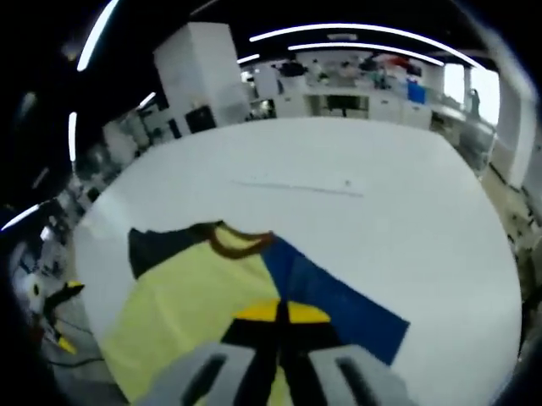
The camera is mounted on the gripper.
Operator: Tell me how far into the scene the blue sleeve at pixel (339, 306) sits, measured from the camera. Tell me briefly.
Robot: 20 cm.
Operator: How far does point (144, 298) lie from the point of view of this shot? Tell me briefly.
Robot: Approximately 25 cm.
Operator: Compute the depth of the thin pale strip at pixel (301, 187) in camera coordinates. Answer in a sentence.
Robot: The thin pale strip at pixel (301, 187) sits about 37 cm away.
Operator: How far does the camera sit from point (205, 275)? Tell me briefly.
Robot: Depth: 27 cm.
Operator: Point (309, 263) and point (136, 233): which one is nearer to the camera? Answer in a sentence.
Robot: Point (309, 263) sits closer.
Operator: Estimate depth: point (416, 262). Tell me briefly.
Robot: 20 cm, roughly.
